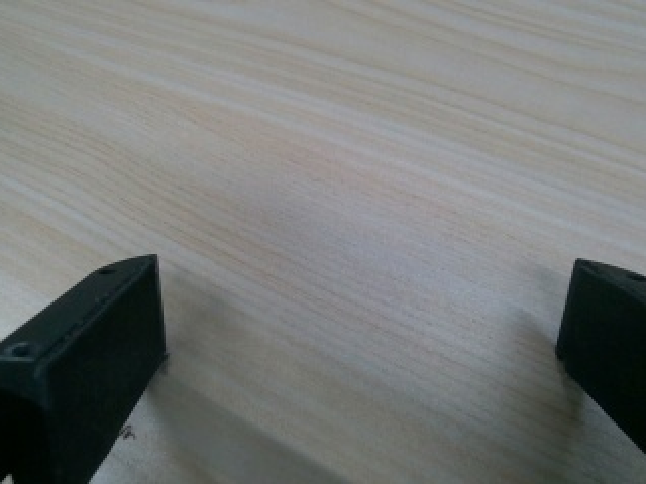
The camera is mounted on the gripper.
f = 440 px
Between point 392,315 and point 523,152, the object deeper in the scene is point 523,152.
As far as I can tell, point 283,307 is 0.11 metres from the camera.
In this image, the depth of point 77,47 is roughly 0.15 metres.
As far as I can tell, point 437,132 is 0.13 metres from the camera.
Measured in 3D, the distance from point 523,152 to point 533,392 is 0.07 metres.
The estimated distance from point 437,132 to point 439,188 is 0.02 metres.
Point 439,188 lies at roughly 0.12 metres from the camera.
Between point 283,307 and point 392,315, the distance is 0.03 metres.
